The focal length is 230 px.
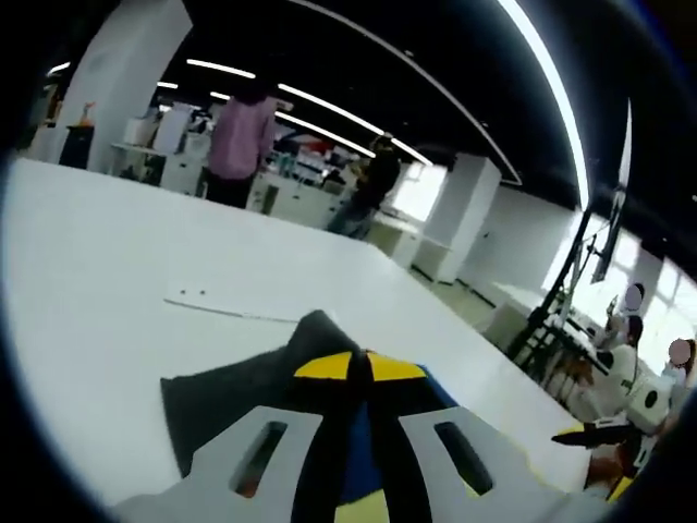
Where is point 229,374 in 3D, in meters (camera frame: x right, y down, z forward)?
(-0.141, 0.129, 0.201)

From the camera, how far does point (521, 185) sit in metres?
3.943

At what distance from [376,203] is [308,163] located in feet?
12.111

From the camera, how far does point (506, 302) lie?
1696 millimetres

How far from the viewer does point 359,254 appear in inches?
34.45

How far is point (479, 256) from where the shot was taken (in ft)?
14.822

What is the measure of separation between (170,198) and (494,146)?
4.139 meters

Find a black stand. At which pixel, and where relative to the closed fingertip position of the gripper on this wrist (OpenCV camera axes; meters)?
(547,302), offset (0.641, 0.105, 0.453)

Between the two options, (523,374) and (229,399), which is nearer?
(229,399)

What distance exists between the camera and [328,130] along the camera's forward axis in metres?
5.383

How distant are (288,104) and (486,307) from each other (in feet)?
20.743

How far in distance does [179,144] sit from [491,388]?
2.577 m

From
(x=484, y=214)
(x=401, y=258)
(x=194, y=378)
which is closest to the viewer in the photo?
(x=194, y=378)

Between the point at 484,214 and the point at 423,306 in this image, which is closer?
the point at 423,306

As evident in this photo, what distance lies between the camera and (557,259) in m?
3.179

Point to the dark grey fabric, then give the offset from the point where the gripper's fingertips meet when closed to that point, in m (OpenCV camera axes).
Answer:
(234, 392), offset (-0.124, 0.089, 0.057)

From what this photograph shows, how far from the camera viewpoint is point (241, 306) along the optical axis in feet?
1.053

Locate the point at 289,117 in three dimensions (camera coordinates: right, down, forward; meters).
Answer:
(-1.731, -3.488, 4.871)

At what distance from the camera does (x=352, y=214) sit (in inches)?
89.32
